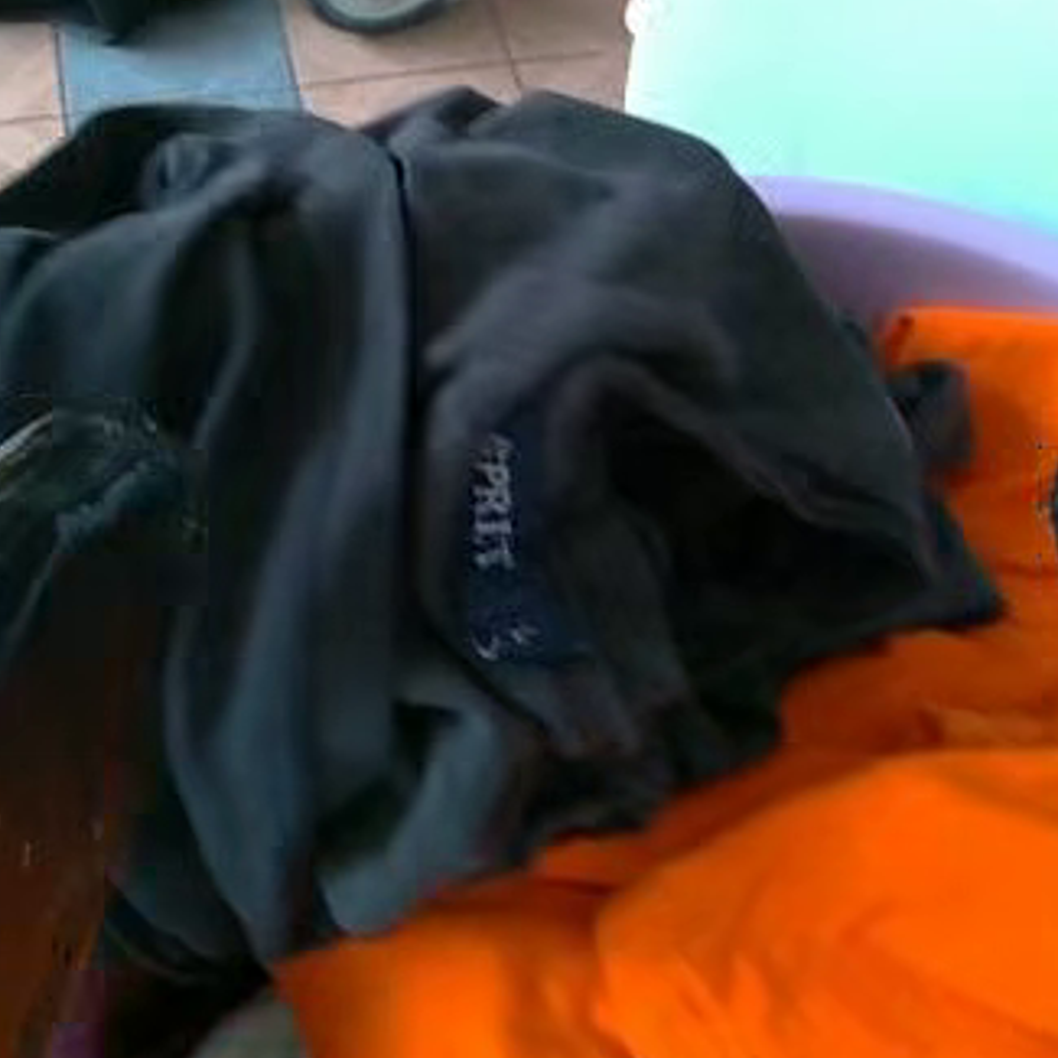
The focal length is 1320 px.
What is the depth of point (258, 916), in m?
0.203
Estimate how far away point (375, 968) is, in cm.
22.9
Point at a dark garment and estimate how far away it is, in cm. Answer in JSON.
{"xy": [561, 476], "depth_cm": 19.7}
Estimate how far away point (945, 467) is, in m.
0.289
